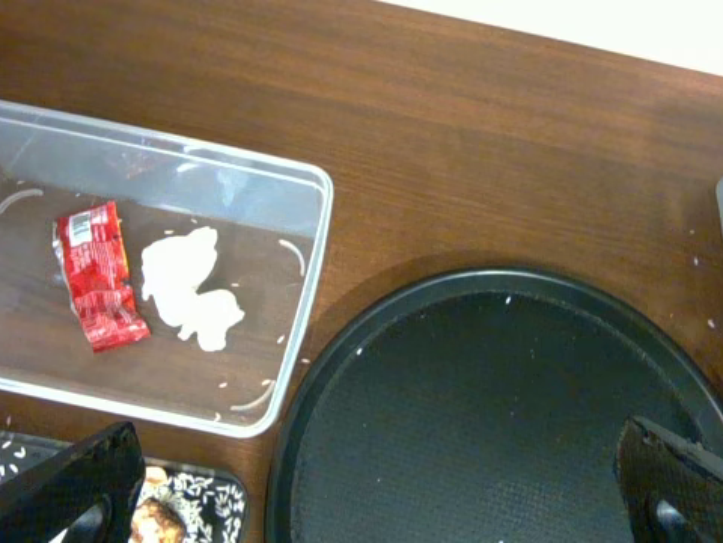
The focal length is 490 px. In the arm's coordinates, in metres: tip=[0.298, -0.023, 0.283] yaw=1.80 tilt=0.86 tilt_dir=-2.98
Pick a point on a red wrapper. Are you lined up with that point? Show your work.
Red wrapper: at (89, 248)
Spot straight below the gripper: (352, 469)
Gap right in the image ≈ -0.217 m
Gap up in the image ≈ 0.162 m
Image right, in the arm's axes = (cos(yaw), sin(yaw)) = (cos(1.80), sin(1.80)) = (-0.227, 0.974)
Image up, in the arm's axes = (-sin(yaw), cos(yaw)) = (-0.974, -0.227)
Move = gap right × image right + gap up × image up = -0.217 × (-0.227, 0.974) + 0.162 × (-0.974, -0.227) = (-0.109, -0.248) m
Goal = tip + move = (0.298, -0.023) + (-0.109, -0.248) = (0.189, -0.271) m
Distance to move = √((-0.109)² + (-0.248)²) = 0.271 m
Lined up (within 0.02 m)? 0.271 ≥ 0.02, so no
